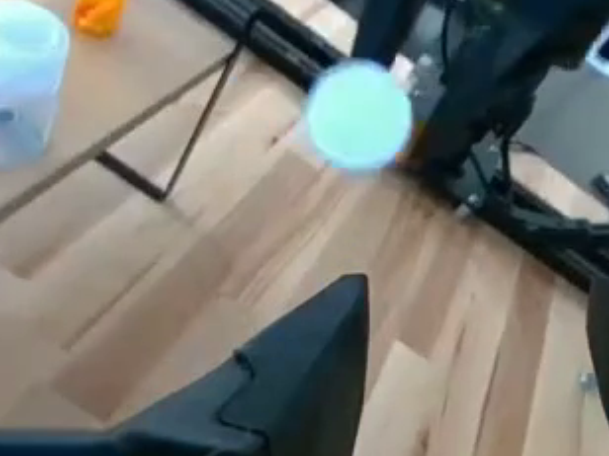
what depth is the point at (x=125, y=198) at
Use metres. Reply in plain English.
The distance between the lens and the point at (x=125, y=198) is 0.493 m.

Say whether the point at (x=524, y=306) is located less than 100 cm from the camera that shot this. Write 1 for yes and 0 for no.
1

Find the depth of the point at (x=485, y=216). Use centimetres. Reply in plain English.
The distance between the lens and the point at (x=485, y=216) is 64.8 cm.

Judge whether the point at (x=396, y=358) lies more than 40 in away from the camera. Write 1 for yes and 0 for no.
0

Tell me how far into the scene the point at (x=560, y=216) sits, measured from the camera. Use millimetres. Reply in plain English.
In this image, the depth of the point at (x=560, y=216) is roughly 665 mm.

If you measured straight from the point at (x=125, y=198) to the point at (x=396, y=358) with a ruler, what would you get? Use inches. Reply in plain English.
The point at (x=125, y=198) and the point at (x=396, y=358) sit about 9.2 in from each other.

